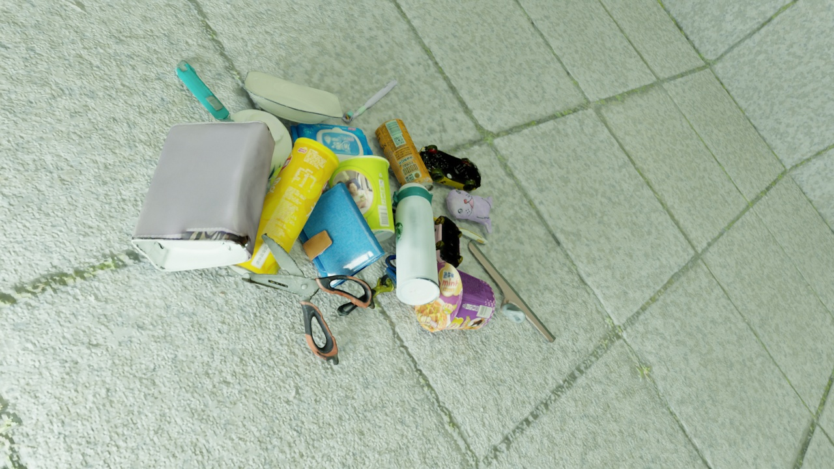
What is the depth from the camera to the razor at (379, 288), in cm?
93.7
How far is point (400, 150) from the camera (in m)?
1.07
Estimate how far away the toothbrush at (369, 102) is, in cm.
116.4
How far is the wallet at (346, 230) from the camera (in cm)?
91.3
